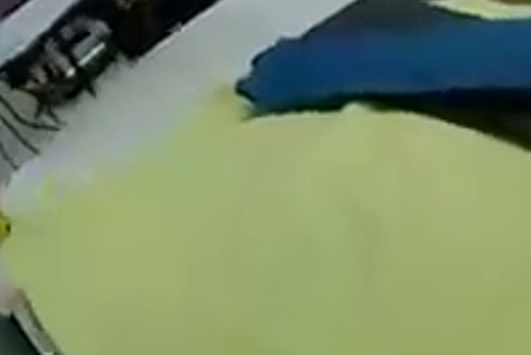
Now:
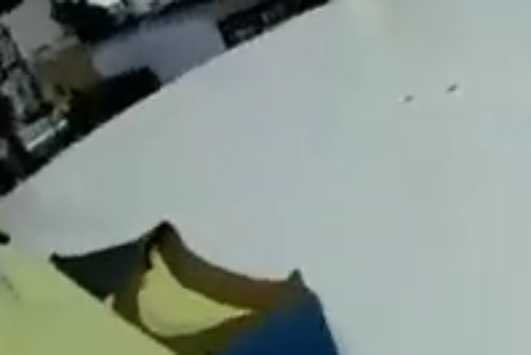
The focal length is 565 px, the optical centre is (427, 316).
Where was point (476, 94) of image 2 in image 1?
out of view
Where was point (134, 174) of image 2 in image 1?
out of view
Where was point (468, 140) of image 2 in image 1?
out of view
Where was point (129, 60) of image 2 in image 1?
out of view
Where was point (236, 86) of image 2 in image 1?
out of view
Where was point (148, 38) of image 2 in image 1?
out of view
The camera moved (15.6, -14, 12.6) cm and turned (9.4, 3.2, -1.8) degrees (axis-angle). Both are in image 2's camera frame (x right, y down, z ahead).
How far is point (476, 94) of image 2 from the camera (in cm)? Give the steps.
Match in image 1: out of view, so can't triangulate
Depth ≈ 39.2 cm
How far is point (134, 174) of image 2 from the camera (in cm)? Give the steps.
Match in image 1: out of view, so can't triangulate
Depth ≈ 44.0 cm
